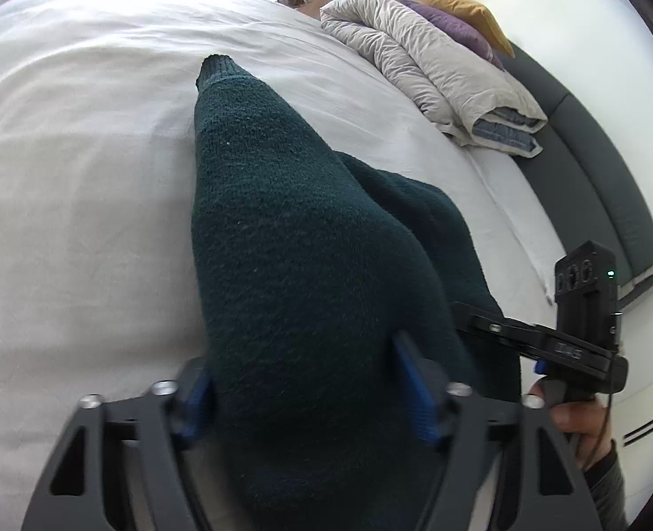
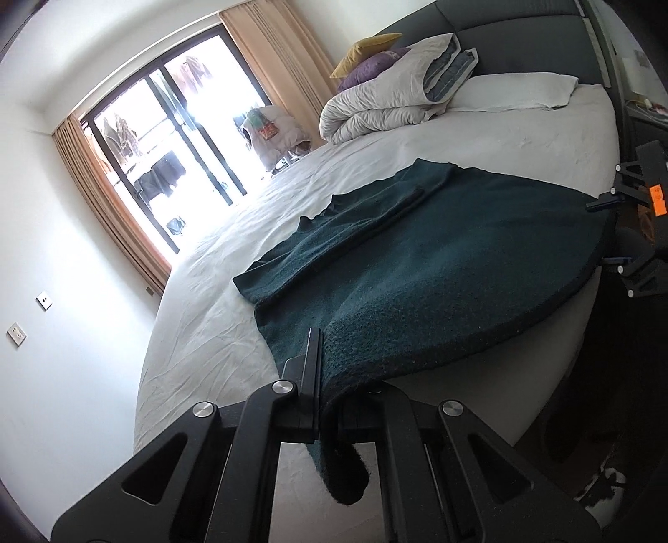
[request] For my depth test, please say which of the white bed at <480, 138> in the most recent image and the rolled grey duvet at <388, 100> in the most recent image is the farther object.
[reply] the rolled grey duvet
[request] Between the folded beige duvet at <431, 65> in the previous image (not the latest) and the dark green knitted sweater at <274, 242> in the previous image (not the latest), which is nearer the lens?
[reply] the dark green knitted sweater
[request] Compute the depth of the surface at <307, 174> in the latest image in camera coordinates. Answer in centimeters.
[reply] 110.1 cm
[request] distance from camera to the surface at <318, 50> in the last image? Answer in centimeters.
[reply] 208.2 cm
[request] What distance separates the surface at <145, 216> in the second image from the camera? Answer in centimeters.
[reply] 214.3 cm
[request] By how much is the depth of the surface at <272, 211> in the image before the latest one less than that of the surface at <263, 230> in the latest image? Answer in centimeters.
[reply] 64.6 cm
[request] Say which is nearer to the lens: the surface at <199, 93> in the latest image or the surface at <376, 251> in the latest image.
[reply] the surface at <376, 251> in the latest image
